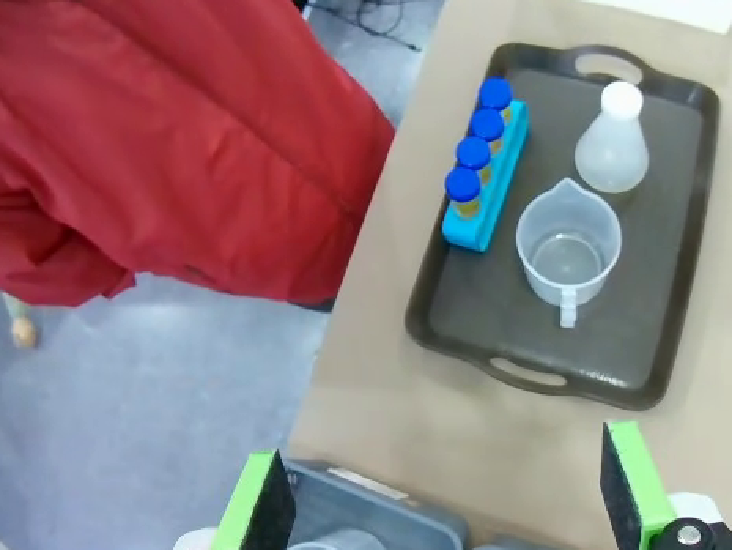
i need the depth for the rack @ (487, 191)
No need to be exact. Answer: Approx. 589 millimeters
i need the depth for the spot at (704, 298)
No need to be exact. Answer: Approx. 545 millimeters
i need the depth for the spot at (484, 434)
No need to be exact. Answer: Approx. 587 millimeters
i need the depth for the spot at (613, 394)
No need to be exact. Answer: Approx. 540 millimeters
